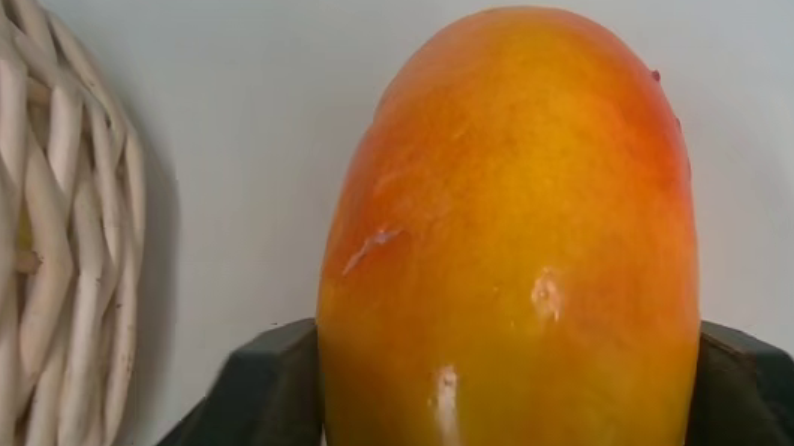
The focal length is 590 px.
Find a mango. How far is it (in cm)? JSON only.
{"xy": [507, 312], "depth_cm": 6.7}
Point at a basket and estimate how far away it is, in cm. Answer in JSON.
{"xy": [68, 202], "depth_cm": 10.0}
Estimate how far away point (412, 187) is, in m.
0.075
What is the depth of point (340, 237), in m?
0.081
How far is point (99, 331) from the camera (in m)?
0.106
